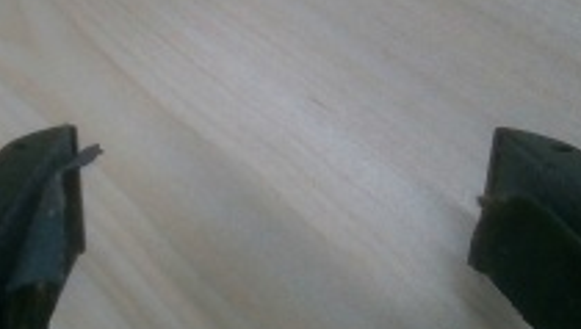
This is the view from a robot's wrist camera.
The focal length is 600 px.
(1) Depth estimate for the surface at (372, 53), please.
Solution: 14.0cm
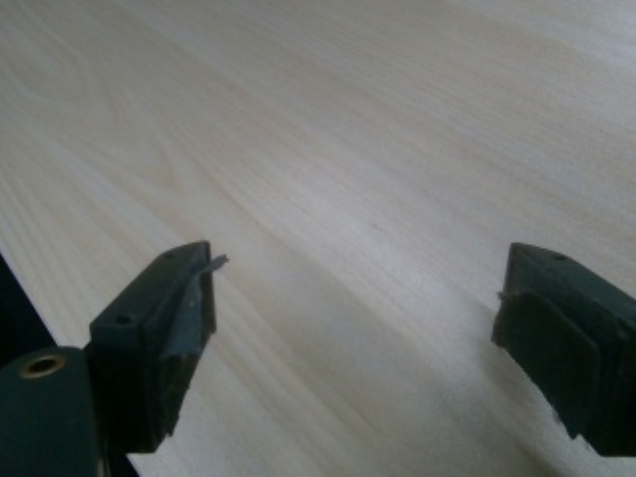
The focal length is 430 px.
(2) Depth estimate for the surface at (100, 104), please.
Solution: 19.3cm
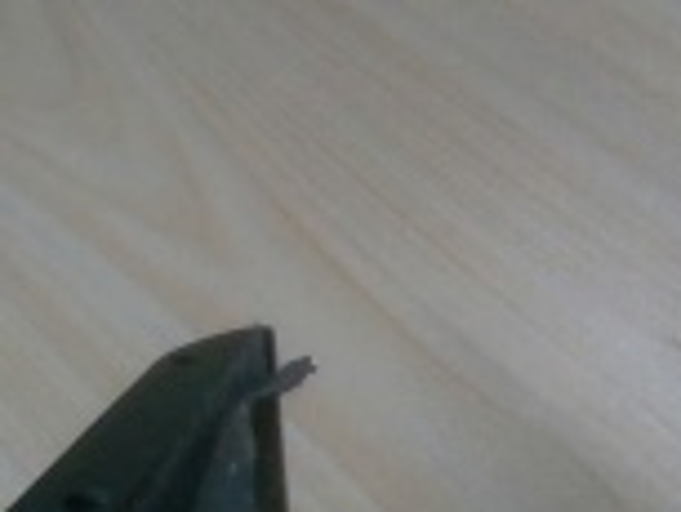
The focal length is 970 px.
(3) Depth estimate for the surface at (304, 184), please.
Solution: 16.6cm
